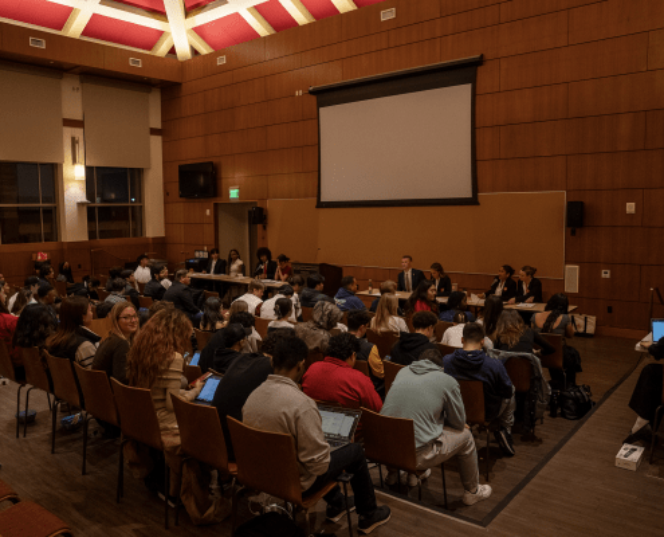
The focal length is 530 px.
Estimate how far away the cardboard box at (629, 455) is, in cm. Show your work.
Opposite edges: (632, 444), (625, 469)
Physical span: about 18.1 cm
Span in pixels = sqrt((632 - 625)^2 + (469 - 444)^2) = 26 px
Distance from the camera = focal length * physical span / span in pixels = 530 * 18.1 / 26 = 369.0 cm
